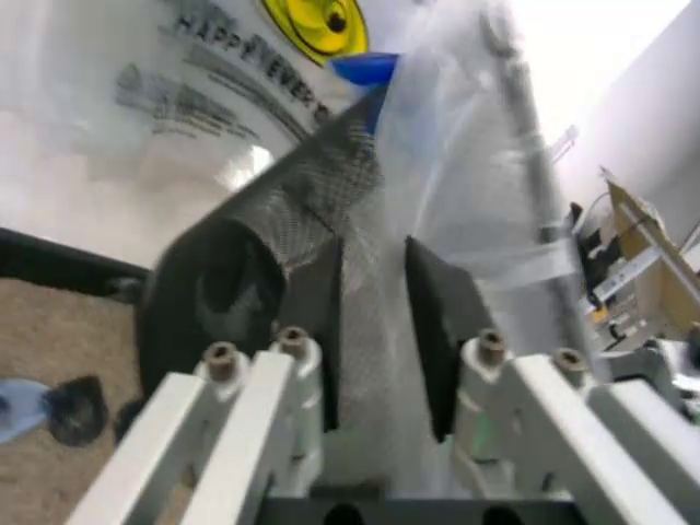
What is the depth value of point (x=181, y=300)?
~291 mm

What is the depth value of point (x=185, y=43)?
~292 mm

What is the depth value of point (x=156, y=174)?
~340 mm

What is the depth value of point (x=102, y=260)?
~425 mm

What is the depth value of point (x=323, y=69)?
~343 mm

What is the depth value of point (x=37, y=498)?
~323 mm

